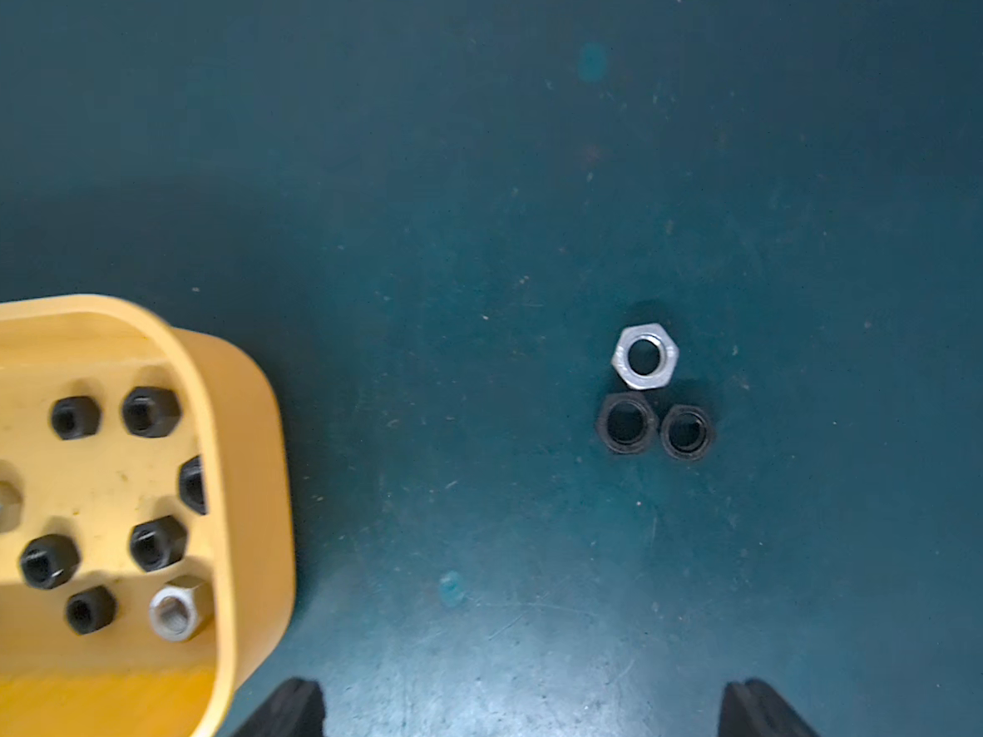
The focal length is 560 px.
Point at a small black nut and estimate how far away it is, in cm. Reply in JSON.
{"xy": [157, 545], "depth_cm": 26.4}
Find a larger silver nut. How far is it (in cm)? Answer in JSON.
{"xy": [180, 607], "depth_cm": 26.2}
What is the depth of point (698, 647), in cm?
23.6
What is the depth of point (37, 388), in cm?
27.9
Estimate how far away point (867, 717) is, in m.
0.226
